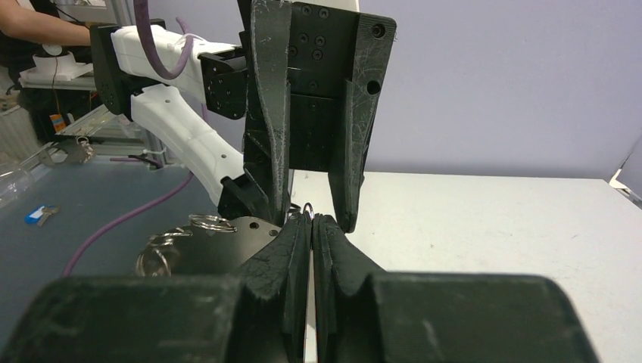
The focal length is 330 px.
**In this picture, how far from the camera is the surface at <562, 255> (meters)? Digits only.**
0.534

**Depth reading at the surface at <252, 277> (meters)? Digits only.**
0.078

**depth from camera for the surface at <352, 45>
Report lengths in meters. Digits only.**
0.186

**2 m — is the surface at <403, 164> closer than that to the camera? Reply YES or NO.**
YES

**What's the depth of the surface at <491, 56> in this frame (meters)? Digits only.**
0.609

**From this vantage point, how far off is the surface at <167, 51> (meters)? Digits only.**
0.364

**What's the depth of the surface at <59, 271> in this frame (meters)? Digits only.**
0.470

